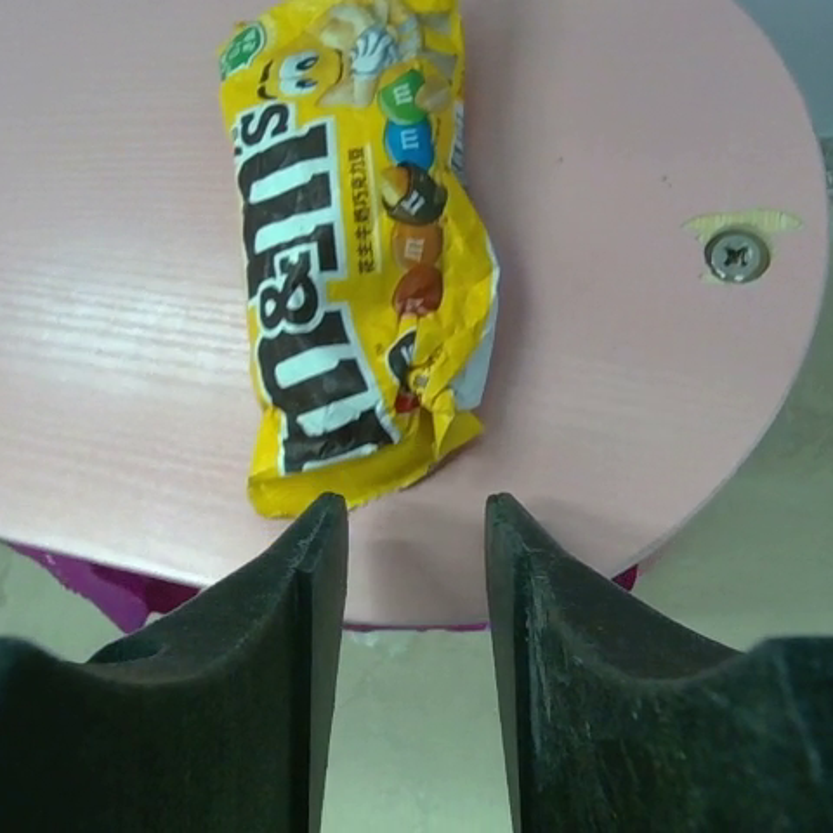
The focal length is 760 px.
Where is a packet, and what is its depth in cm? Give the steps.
Pixel: (370, 261)
Endpoints: (244, 261), (490, 244)
Span in the image = √((490 - 244)² + (261 - 244)²) = 247 px
True span ≈ 5.1 cm
Depth = focal length × true span / span in the image = 760 × 5.1 / 247 = 15.7 cm
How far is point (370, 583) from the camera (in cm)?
15.8
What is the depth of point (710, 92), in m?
0.165
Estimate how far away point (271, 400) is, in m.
0.157
